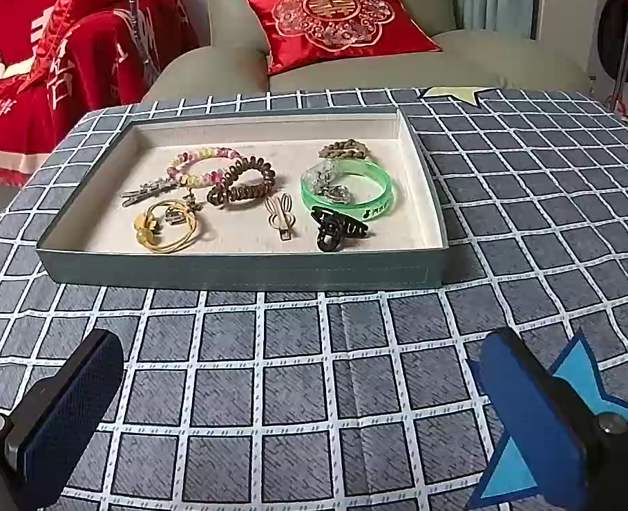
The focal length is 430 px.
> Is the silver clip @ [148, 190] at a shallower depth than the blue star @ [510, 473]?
no
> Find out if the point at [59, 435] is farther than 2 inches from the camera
yes
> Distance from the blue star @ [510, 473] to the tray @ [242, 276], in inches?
roughly 7.7 inches
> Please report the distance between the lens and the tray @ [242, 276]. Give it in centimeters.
That's 26.7 centimeters.
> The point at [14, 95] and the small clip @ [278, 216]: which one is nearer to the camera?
Looks like the small clip @ [278, 216].
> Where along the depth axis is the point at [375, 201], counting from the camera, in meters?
0.317 meters from the camera.
